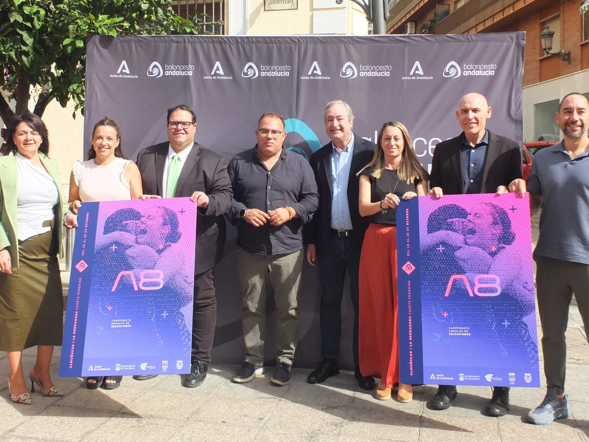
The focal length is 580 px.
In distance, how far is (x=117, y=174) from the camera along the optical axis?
13.1ft

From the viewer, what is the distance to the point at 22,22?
4339 millimetres

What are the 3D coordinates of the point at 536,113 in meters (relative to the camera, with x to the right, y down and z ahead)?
(9.44, -4.17, 22.41)

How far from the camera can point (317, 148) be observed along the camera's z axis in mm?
4597

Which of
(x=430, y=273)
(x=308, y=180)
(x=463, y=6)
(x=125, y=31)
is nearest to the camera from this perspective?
(x=430, y=273)

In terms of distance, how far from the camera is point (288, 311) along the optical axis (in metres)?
4.20

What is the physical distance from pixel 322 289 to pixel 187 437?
145 cm

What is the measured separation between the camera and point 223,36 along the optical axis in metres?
4.60

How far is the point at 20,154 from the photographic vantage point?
12.6ft

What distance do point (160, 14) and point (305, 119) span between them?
1.81 m

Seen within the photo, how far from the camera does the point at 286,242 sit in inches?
161

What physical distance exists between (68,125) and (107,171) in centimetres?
659

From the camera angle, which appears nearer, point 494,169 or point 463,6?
point 494,169

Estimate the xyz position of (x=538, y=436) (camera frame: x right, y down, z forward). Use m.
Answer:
(1.40, 1.23, 3.30)

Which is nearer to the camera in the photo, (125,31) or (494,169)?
(494,169)

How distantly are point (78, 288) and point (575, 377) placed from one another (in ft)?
11.7

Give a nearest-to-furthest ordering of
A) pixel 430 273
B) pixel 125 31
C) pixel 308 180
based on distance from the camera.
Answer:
pixel 430 273, pixel 308 180, pixel 125 31

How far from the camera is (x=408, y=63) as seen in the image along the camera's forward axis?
4.48 m

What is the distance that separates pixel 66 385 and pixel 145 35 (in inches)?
109

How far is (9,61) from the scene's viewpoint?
4.55 m

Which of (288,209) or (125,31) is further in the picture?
(125,31)

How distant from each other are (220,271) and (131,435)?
1647mm

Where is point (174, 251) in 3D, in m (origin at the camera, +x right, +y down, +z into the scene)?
(-0.76, 0.20, 3.66)
